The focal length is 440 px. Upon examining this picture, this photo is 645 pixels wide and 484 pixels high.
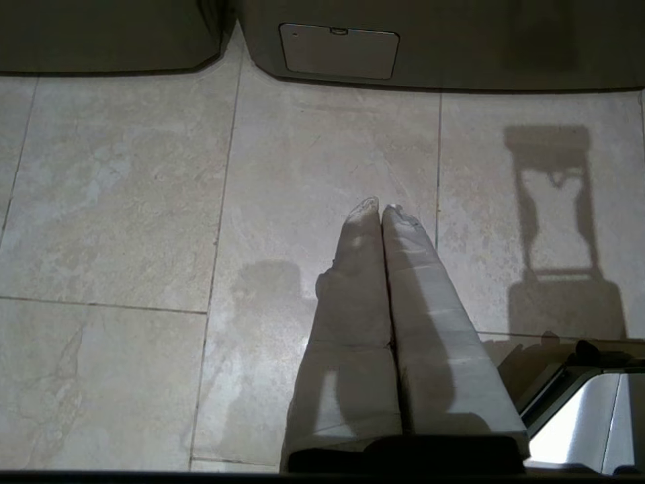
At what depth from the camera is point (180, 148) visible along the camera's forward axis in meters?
0.75

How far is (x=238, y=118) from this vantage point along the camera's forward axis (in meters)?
0.76

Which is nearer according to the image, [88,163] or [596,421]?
[596,421]

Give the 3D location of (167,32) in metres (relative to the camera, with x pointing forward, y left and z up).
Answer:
(0.655, 0.230, 0.311)

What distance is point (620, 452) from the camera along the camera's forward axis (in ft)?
1.30

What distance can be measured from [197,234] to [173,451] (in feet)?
1.09

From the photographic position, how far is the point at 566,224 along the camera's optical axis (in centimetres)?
69.0

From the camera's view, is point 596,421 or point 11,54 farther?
point 11,54

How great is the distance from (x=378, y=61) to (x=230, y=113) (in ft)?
0.87

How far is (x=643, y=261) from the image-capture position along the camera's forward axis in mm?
670

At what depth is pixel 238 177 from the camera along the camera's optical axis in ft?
2.40

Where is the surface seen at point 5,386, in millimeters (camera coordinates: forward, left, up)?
(684, 490, -223)

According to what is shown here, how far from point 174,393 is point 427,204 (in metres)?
0.50

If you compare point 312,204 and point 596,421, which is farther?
point 312,204

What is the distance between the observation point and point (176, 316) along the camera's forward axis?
69.2 cm

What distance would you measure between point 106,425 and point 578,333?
2.415 feet

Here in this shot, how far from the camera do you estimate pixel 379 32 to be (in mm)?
600

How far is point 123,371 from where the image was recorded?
0.68 metres

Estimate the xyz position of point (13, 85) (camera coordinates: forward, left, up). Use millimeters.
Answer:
(775, 538, 272)

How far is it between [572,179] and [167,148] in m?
0.68

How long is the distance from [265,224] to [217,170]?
0.411 ft
